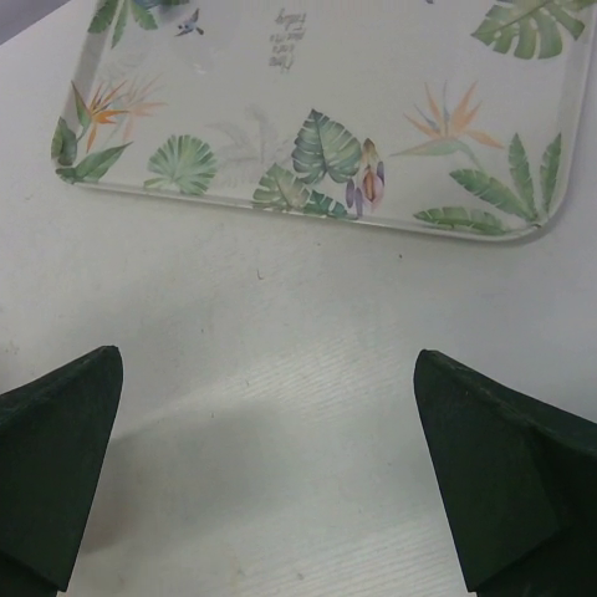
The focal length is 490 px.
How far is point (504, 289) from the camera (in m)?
0.331
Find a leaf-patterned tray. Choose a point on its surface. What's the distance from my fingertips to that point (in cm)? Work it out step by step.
Where the fingertips would meet: pixel (267, 358), depth ≈ 14.9 cm
Leaf-patterned tray: pixel (411, 115), depth ≈ 37.3 cm
Forward = object depth - fingertip depth = 37.3 - 14.9 = 22.4 cm
Right of the fingertips ≈ 10.5 cm
Down from the fingertips ≈ -15.8 cm
Total distance = sqrt(forward^2 + right^2 + down^2) = sqrt(22.4^2 + 10.5^2 + (-15.8)^2) = 29.4 cm
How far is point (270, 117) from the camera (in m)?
0.411
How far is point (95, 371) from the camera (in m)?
0.125
